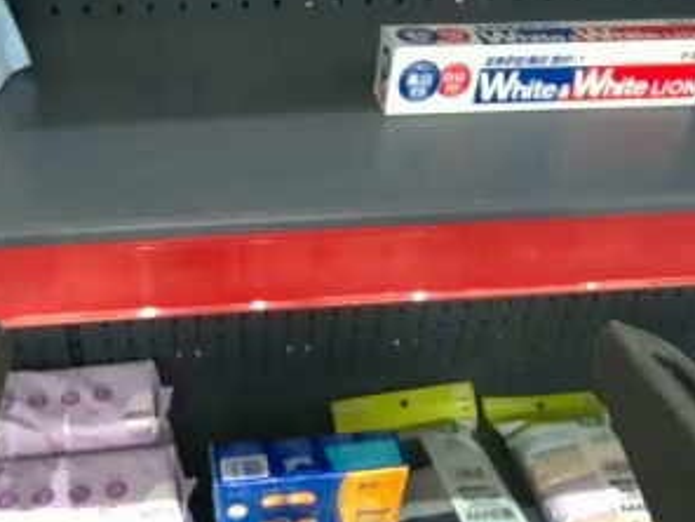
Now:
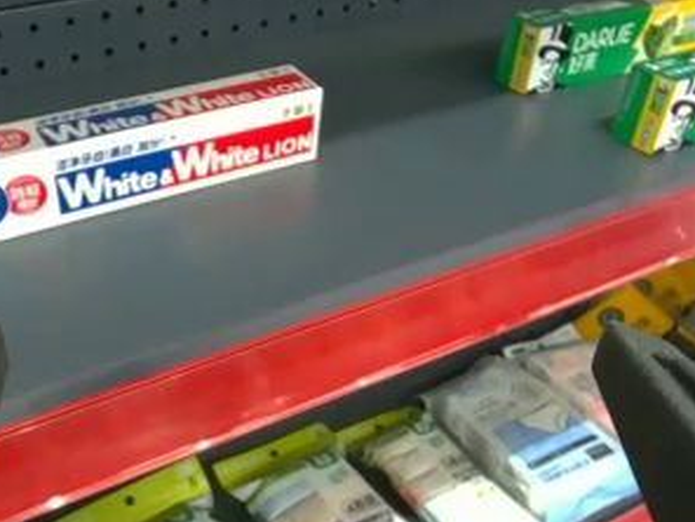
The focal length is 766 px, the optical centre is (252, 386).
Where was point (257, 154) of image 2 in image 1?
[645, 88]
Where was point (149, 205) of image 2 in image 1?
[541, 113]
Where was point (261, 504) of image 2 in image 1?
[521, 441]
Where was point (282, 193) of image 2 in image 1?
[658, 126]
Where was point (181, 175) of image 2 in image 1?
[577, 92]
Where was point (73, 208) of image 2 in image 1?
[484, 100]
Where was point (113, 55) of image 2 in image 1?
[521, 0]
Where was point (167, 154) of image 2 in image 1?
[572, 71]
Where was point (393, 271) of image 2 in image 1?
out of view
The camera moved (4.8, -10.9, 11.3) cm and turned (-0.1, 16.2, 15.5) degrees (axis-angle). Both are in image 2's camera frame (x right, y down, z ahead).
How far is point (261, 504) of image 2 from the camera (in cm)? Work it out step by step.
Match in image 1: (521, 441)
Lens distortion: small
Without the rotation = (521, 441) rotated by (0.1, -16.2, -15.5) degrees = (301, 395)
Shift in y = 395 - 504 = -109 px
Pixels from centre = 395 - 386 = 9 px
Depth = (focal length × move down - pixels from centre × move ahead) / shift = (766 × (-10.9) - 9 × 11.3) / (-109) = (-8349.4 - 101.7) / (-109) = -8451.1 / (-109) = 77.5 cm
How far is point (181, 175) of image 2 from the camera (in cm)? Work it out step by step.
Match in image 1: (577, 92)
Lens distortion: small
Without the rotation = (577, 92) rotated by (0.1, -16.2, -15.5) degrees = (263, 64)
Shift in y = 64 - 175 = -111 px
Pixels from centre = 64 - 386 = -322 px
Depth = (focal length × move down - pixels from centre × move ahead) / shift = (766 × (-10.9) - (-322) × 11.3) / (-111) = (-8349.4 - (-3638.6)) / (-111) = -4710.8 / (-111) = 42.4 cm
